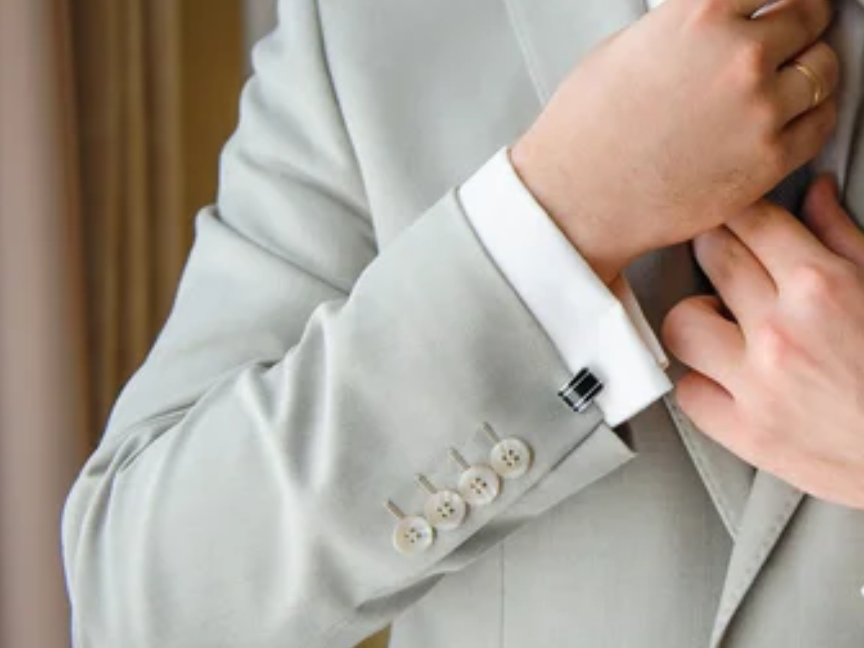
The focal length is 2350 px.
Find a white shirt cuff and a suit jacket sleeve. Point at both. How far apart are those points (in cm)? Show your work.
White shirt cuff: at (567, 291), depth ≈ 102.9 cm
Suit jacket sleeve: at (302, 417), depth ≈ 102.7 cm
Gap in the image plane ≈ 12.8 cm
Depth gap = 102.9 − 102.7 = 0.2 cm
Total distance = √(gap in the image plane² + depth gap²) = √(12.8² + 0.2²) = 12.8 cm
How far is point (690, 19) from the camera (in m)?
1.027
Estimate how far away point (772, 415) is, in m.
1.051
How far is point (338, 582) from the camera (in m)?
1.031
